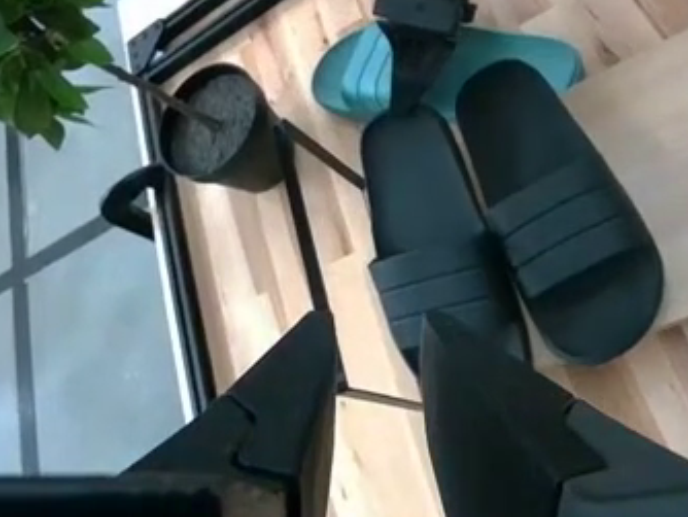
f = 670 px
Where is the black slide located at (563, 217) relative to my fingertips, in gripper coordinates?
5.7 in to the right, 3.5 in down, 12.9 in forward
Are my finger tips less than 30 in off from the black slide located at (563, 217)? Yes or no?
yes
